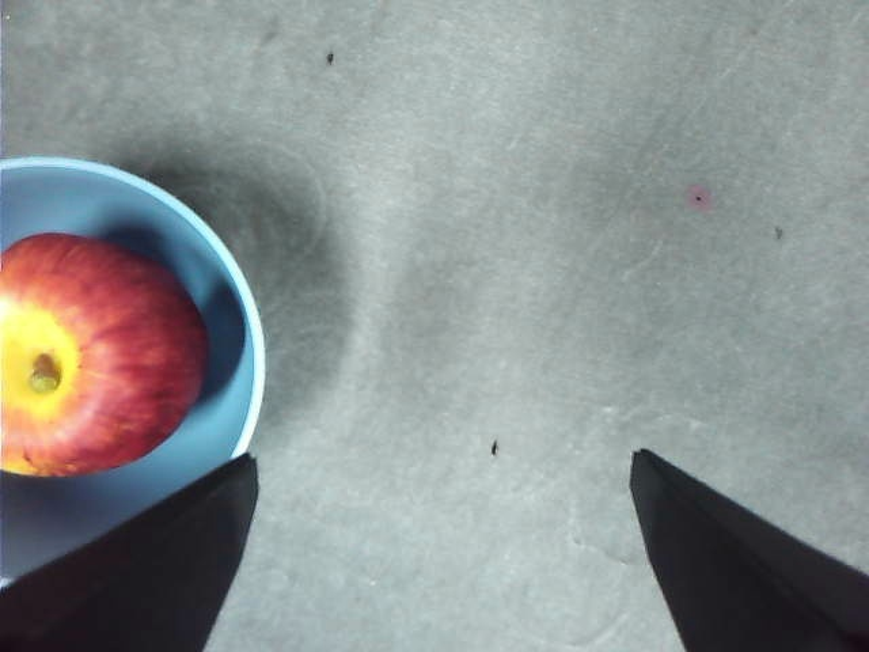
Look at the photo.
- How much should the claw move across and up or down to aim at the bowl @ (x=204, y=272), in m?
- 0.089 m to the left, 0.009 m up
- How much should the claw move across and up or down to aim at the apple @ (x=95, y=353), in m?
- 0.095 m to the left, 0.005 m up
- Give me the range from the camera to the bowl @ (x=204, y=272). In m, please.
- approximately 0.224 m
